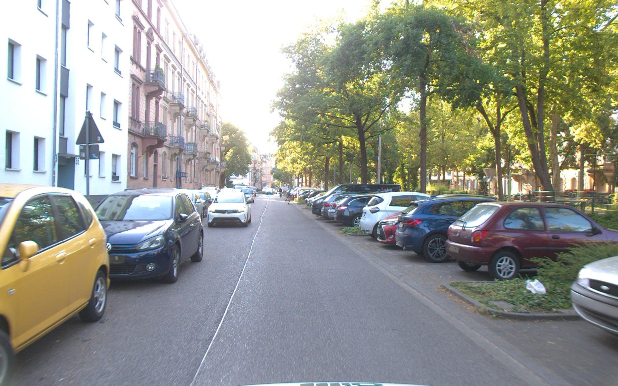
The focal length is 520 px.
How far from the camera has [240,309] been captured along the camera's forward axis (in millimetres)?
6764

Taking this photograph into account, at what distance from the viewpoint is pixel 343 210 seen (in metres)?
22.0

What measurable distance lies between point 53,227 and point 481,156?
48.2 meters

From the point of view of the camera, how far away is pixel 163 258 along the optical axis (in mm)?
7994

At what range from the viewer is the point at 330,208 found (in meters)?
26.7

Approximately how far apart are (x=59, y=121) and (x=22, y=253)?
19824 mm

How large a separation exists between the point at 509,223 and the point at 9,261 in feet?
30.8

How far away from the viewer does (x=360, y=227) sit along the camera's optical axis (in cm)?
1990

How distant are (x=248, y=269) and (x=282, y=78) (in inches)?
948

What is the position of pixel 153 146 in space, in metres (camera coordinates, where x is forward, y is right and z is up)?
(36.85, -11.38, 2.95)

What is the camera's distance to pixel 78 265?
5223mm

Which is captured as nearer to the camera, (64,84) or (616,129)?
(64,84)

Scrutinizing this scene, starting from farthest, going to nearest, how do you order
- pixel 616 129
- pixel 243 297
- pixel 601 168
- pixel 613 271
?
pixel 601 168, pixel 616 129, pixel 243 297, pixel 613 271

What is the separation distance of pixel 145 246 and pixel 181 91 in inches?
1794

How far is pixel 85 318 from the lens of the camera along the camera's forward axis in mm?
5883

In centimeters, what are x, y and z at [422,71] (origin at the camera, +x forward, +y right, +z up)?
(2015, 418, 436)

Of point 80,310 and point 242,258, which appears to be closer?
point 80,310

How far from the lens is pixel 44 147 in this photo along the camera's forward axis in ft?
67.8

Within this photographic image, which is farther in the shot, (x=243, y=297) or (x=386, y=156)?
(x=386, y=156)

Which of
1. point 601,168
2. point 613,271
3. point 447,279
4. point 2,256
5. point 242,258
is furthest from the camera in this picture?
point 601,168

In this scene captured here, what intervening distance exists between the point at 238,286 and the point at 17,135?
1429 centimetres

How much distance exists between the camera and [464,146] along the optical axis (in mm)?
46624

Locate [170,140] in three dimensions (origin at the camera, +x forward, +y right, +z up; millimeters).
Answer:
(46236, -12751, 4224)
